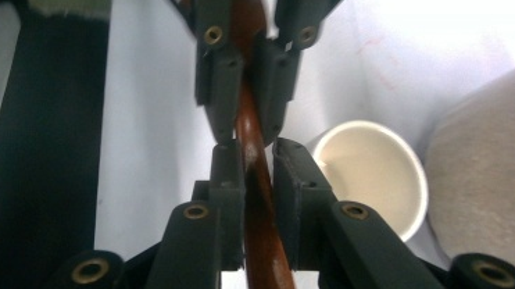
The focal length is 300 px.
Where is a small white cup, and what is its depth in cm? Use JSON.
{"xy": [368, 161], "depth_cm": 17.8}
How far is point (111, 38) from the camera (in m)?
0.220
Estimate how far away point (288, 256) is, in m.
0.082
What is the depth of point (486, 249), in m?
0.166
